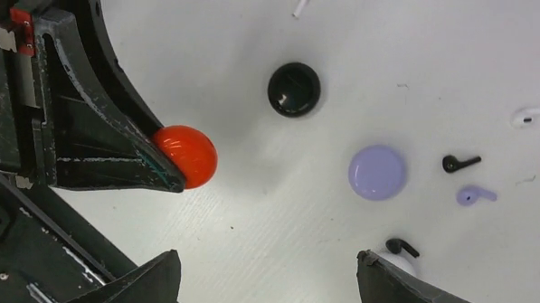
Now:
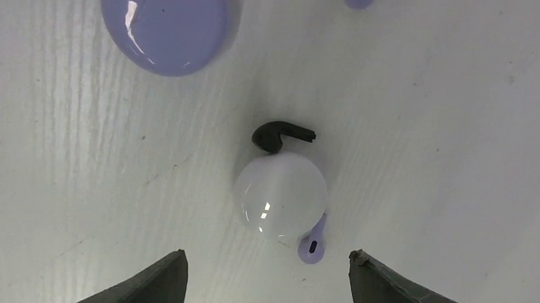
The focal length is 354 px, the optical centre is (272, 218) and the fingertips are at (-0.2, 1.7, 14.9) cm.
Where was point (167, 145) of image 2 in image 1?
[342, 227]
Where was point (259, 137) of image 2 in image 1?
[390, 242]
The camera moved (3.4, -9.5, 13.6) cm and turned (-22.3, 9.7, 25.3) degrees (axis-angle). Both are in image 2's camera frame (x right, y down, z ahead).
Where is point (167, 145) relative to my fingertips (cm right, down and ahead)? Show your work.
Same point in image 1: (342, 227)
Lens distortion: small
With the camera's turn undone = (342, 227) rotated by (22.3, -9.7, -25.3) degrees = (251, 68)
Parallax in x = 251 - 167 = 84 px
Pixels from centre = 251 - 272 = -21 px
Depth = (focal length · move right - pixels from centre · move ahead) / parallax = (354 · 3.4 - (-21) · 13.6) / 84 = (1203.6 - (-285.6)) / 84 = 1489.2 / 84 = 17.7 cm
Right of the camera = (x - centre x) · depth / focal length = (167 - 272) · 17.7 / 354 = -5.2 cm
Down from the camera = (y - centre y) · depth / focal length = (145 - 218) · 17.7 / 354 = -3.6 cm
From the fingertips = (right, down, depth) - fingertips = (-5.2, -3.6, 17.7) - (-0.2, 1.7, 14.9) = (-5.0, -5.3, 2.8) cm
Between the fingers? no
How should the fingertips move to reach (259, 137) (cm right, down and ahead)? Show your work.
Same point in image 1: (390, 242)
Lens distortion: small
With the camera's turn undone = (390, 242) rotated by (22.3, -9.7, -25.3) degrees = (302, 63)
Parallax in y = 63 - 137 = -74 px
Pixels from centre = 63 - 218 = -155 px
Depth = (focal length · move down - pixels from centre · move ahead) / parallax = (354 · (-9.5) - (-155) · 13.6) / (-74) = (-3363 - (-2108)) / (-74) = -1255 / (-74) = 17.0 cm
Right of the camera = (x - centre x) · depth / focal length = (259 - 272) · 17.0 / 354 = -0.6 cm
Down from the camera = (y - centre y) · depth / focal length = (137 - 218) · 17.0 / 354 = -3.9 cm
From the fingertips = (right, down, depth) - fingertips = (-0.6, -3.9, 17.0) - (-0.2, 1.7, 14.9) = (-0.4, -5.6, 2.1) cm
Between the fingers? no
